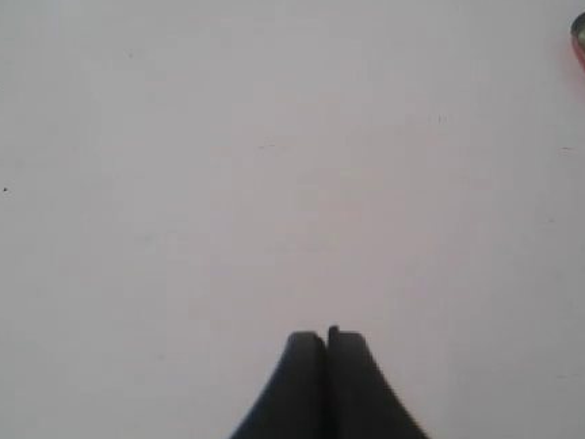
- What is the Euclidean distance between the spot at (257, 325) and the spot at (20, 306) in centimetres?
- That's roughly 9.4 cm.
- Distance, the spot at (383, 285) to the spot at (389, 87) in centimetres?
- ~12.9 cm
- How do the spot at (341, 10) and the spot at (20, 306) compare, which is closer to the camera?
- The spot at (20, 306) sits closer.
